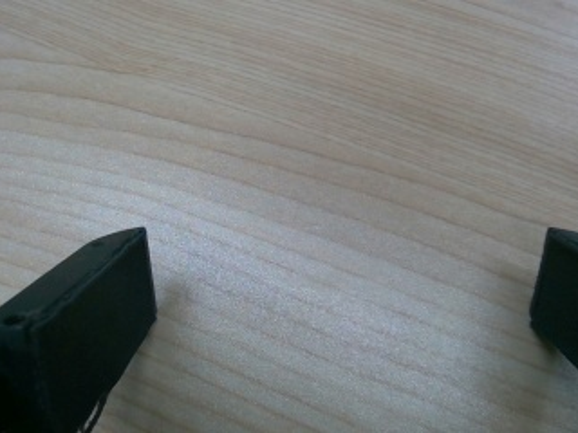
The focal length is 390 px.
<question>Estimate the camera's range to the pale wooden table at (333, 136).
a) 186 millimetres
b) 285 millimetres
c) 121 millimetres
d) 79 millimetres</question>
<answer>c</answer>
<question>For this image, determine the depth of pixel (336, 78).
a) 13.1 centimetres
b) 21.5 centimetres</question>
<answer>a</answer>
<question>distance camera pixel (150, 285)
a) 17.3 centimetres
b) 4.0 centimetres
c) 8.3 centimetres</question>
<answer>c</answer>
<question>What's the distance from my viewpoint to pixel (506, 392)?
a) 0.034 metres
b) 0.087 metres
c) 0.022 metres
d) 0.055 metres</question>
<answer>b</answer>
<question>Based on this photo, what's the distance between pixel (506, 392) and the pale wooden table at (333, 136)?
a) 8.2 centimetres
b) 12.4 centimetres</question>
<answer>a</answer>
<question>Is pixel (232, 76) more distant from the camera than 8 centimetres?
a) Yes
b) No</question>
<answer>a</answer>
